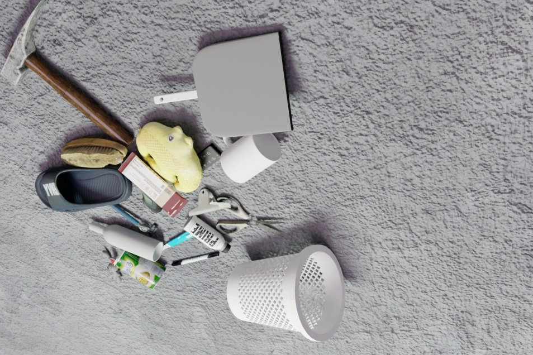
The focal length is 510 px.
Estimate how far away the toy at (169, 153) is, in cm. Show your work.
Endpoints: (143, 126), (200, 183)
Physical size ≈ 16.5 cm
Size in the image = √((200 − 143)² + (183 − 126)²) = 81 px
Depth = focal length × physical size / size in the image = 510 × 16.5 / 81 = 103.9 cm
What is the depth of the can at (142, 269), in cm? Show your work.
Endpoints: (115, 258), (158, 281)
Physical size ≈ 12.8 cm
Size in the image = √((158 − 115)² + (281 − 258)²) = 49 px
Depth = focal length × physical size / size in the image = 510 × 12.8 / 49 = 133.2 cm
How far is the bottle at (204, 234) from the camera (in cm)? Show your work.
Endpoints: (187, 220), (228, 251)
Physical size ≈ 11.7 cm
Size in the image = √((228 − 187)² + (251 − 220)²) = 51 px
Depth = focal length × physical size / size in the image = 510 × 11.7 / 51 = 117.0 cm
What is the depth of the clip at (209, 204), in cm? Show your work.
Endpoints: (188, 213), (231, 204)
Physical size ≈ 9.5 cm
Size in the image = √((231 − 188)² + (213 − 204)²) = 44 px
Depth = focal length × physical size / size in the image = 510 × 9.5 / 44 = 110.1 cm
